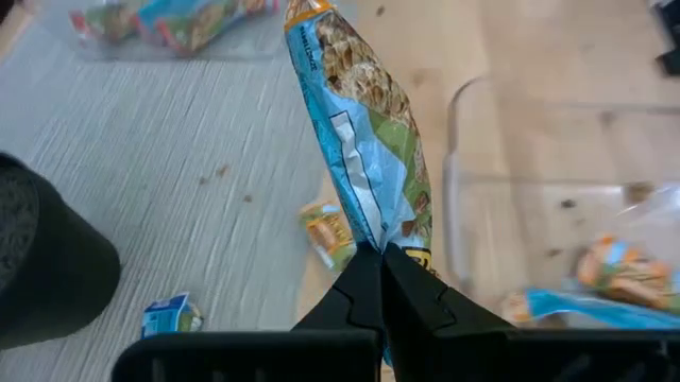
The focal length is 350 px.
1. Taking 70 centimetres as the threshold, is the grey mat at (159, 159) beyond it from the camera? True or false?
False
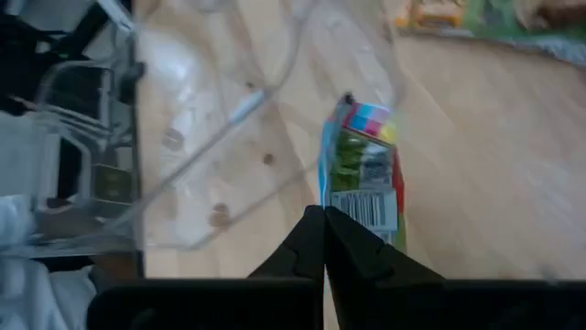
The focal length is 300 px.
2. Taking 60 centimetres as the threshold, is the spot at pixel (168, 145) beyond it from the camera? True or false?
False
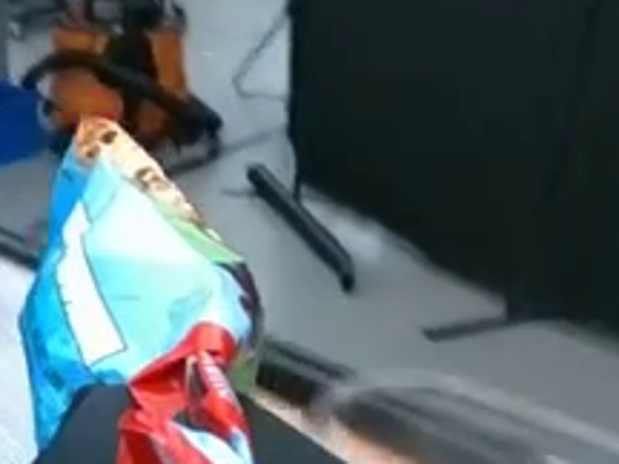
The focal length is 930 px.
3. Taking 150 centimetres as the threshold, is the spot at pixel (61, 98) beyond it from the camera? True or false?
True
